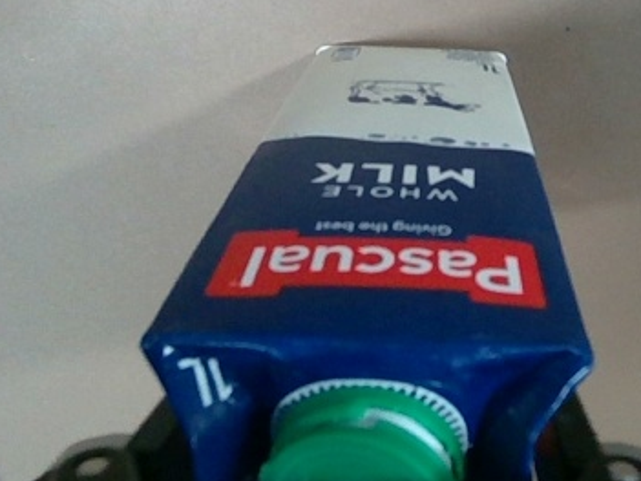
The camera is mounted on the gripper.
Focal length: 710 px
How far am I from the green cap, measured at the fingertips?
6.3cm
